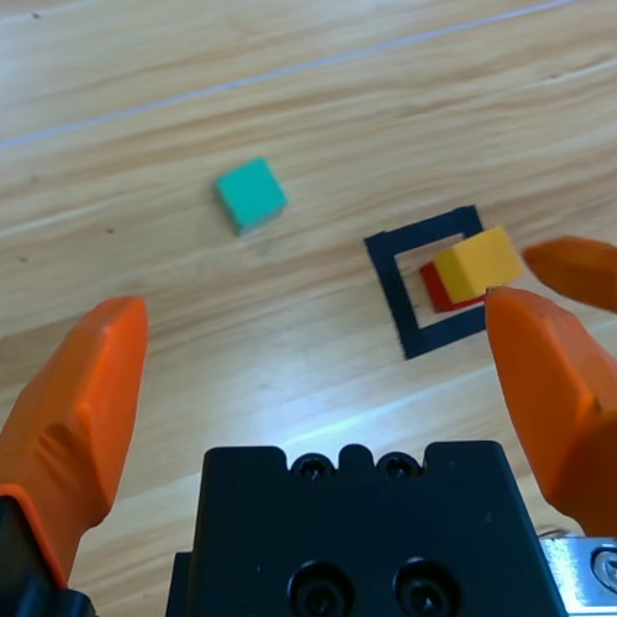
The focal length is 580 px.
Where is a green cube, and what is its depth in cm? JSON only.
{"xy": [251, 193], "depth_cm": 41.6}
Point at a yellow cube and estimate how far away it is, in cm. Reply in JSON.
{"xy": [479, 263], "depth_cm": 39.0}
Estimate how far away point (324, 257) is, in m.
0.458
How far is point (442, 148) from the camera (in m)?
0.484
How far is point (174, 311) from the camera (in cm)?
43.7
